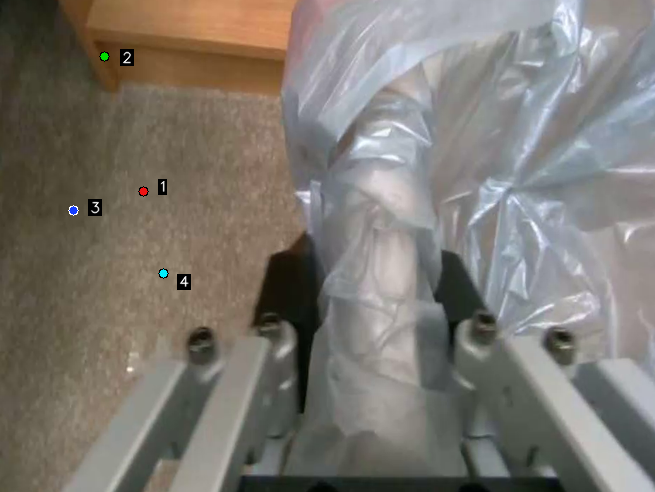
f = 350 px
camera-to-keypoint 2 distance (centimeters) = 35.8
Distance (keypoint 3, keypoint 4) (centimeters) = 10.9
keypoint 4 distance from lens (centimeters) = 34.0
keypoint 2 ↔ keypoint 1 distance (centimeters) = 11.5
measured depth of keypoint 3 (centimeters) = 34.7
